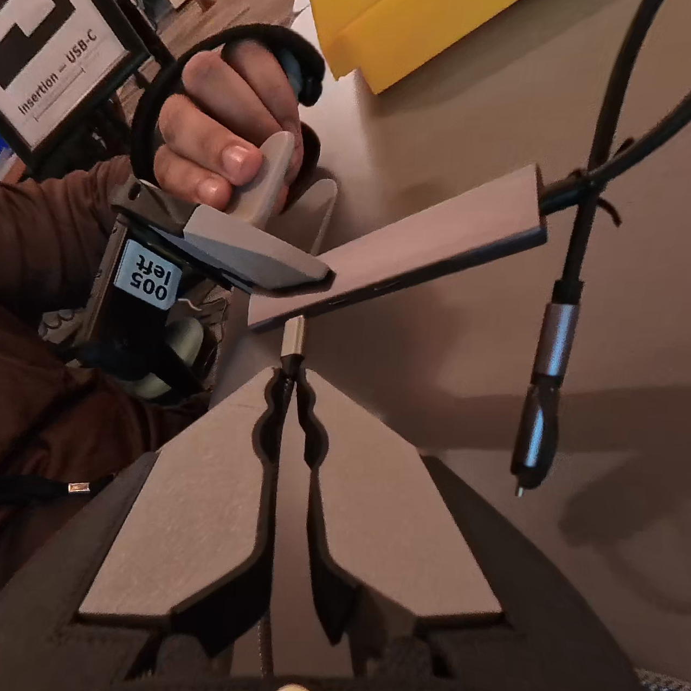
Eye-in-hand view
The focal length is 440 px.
Tell me the distance between the camera and point [111, 76]. 0.640m
I want to know how far the flat grey USB hub seen at [419, 242] is from the camera. 0.142m
In this image, is point [662, 149] over 0.3m away from the camera? Write 1 for yes and 0 for no. 0
